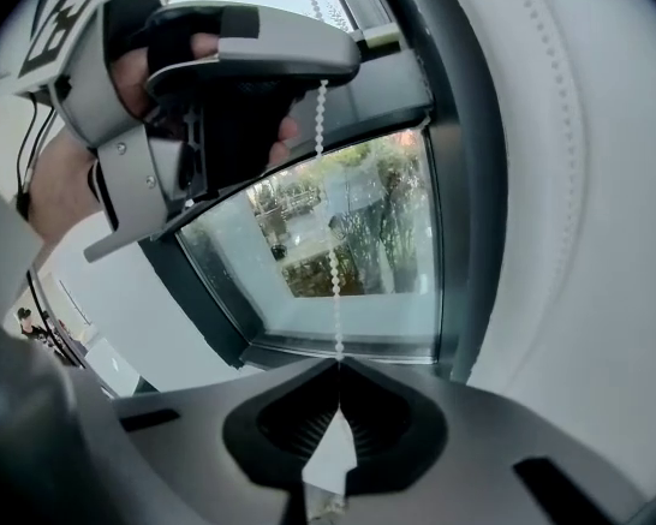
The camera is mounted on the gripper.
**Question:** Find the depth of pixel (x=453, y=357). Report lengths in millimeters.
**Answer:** about 216 mm

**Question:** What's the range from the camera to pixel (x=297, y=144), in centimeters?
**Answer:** about 19.2 cm

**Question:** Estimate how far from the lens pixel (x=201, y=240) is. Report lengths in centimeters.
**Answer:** about 57.8 cm

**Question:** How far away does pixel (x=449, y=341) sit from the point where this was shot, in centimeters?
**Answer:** about 25.1 cm

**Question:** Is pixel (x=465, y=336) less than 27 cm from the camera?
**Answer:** yes

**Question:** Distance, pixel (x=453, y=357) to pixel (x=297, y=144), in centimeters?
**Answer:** about 35.9 cm

